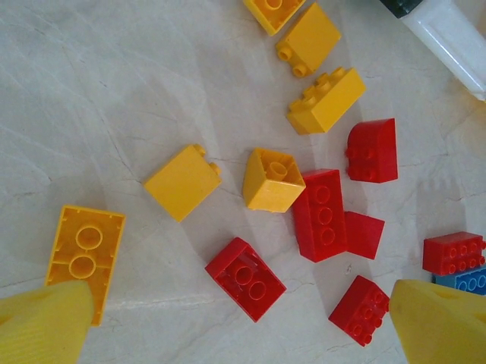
Prompt: Estimate how far the light blue block sits to the left or right of the gripper tips.
Response: 0.24 meters right.

Prompt: Q: lateral offset of the small red lego near (372, 139) from the end effector's fingertips.
Response: 0.10 meters right.

Prompt: How much space is there between your fingertips and the red two-stud lego near (240, 272)?
Response: 0.11 meters.

Prompt: If we only count the gripper's forward direction, how far is the light blue block from the fingertips?
Response: 0.16 meters.

